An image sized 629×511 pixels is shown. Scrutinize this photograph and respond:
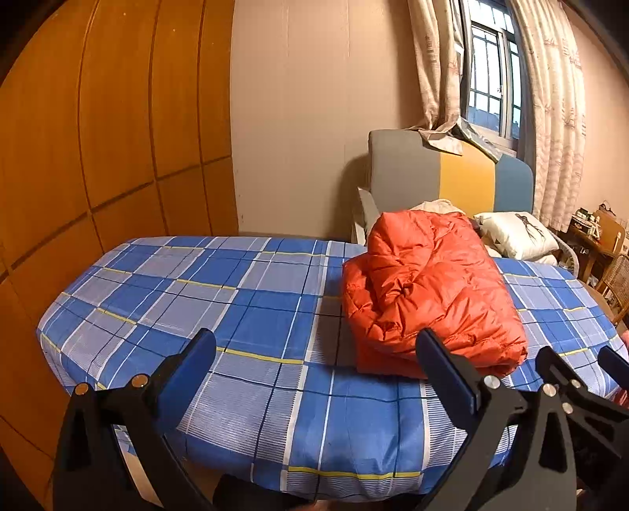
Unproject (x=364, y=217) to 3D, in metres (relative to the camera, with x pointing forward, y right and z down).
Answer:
(0.920, 0.199, -0.177)

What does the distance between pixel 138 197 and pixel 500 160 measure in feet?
6.176

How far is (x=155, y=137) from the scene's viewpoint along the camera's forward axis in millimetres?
803

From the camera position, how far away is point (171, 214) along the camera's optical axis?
103.4 centimetres

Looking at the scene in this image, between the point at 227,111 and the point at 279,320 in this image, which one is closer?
the point at 279,320

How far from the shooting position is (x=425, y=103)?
102.1cm

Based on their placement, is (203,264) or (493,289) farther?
(203,264)

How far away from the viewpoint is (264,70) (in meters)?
1.190

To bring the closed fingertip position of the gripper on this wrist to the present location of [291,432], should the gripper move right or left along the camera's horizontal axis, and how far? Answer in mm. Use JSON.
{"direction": "left", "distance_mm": 27}

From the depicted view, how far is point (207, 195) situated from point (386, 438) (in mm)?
1465

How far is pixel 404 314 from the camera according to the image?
249 millimetres

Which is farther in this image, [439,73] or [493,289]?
[439,73]

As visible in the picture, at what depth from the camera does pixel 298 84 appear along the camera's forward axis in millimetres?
1229

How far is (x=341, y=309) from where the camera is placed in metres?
0.447

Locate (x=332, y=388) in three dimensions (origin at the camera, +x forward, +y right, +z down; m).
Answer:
(0.302, 0.027, 0.173)

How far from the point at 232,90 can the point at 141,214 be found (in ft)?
3.580

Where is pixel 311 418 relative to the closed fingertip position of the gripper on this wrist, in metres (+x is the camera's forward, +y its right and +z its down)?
(0.130, -0.002, 0.162)

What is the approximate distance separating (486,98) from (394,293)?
6.499 ft

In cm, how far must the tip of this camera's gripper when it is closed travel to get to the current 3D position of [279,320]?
30.3

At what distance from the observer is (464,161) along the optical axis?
1.055 m

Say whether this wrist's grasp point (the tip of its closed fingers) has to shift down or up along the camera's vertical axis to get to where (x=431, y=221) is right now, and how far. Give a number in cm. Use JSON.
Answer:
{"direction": "up", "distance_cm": 11.0}

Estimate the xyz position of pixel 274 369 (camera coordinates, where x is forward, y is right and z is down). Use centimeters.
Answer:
(32.8, -5.7, 15.5)

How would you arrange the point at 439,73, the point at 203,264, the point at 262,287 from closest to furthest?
1. the point at 262,287
2. the point at 203,264
3. the point at 439,73

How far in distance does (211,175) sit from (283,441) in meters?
1.459

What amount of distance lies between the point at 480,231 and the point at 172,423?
4.525 feet

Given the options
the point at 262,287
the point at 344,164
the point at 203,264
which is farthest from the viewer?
the point at 344,164

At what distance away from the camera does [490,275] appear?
309mm
